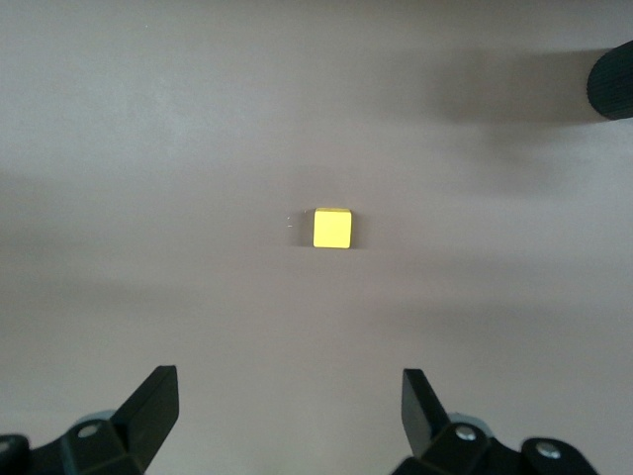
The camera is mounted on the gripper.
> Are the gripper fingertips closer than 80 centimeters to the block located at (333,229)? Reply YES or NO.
YES.
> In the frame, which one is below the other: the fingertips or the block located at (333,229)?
The fingertips.
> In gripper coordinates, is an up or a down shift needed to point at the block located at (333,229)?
Up.
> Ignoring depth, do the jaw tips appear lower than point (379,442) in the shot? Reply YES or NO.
NO.
